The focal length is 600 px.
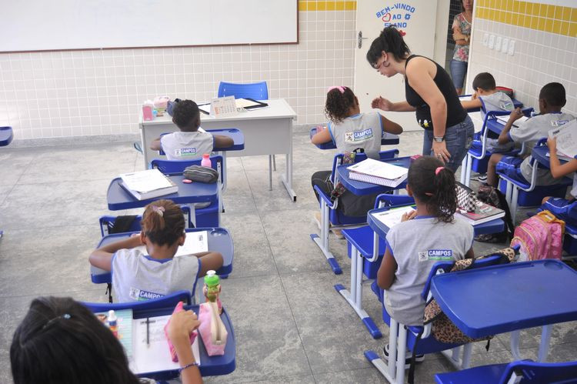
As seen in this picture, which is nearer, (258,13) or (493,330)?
(493,330)

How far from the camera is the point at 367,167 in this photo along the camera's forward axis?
12.4ft

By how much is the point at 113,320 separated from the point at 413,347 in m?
1.32

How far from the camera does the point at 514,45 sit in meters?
5.75

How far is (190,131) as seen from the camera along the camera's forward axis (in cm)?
433

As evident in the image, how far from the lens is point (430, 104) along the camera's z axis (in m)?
3.80

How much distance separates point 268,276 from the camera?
13.7ft

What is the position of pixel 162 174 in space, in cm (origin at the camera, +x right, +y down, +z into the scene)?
(-76, -11, 363)

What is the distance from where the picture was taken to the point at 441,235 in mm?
2584

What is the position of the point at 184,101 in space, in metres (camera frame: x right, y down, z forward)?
(-0.75, -0.65, 4.30)

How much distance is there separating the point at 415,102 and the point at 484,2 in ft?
9.62

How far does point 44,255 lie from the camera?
14.8 feet

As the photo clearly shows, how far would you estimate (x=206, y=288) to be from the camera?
7.13ft

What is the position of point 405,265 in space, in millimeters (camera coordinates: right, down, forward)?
(507, 318, 2611)

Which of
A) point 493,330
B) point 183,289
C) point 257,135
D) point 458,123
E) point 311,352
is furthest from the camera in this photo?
point 257,135

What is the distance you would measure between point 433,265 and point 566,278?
0.51m

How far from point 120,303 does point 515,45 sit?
4.88m

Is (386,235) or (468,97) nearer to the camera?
(386,235)

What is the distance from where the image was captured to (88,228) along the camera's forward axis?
16.3 ft

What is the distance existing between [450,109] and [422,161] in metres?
1.43

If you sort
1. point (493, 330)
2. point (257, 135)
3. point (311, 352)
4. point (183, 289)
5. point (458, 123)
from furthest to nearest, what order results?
1. point (257, 135)
2. point (458, 123)
3. point (311, 352)
4. point (183, 289)
5. point (493, 330)

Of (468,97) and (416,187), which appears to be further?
(468,97)

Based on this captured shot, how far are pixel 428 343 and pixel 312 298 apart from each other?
4.28 feet
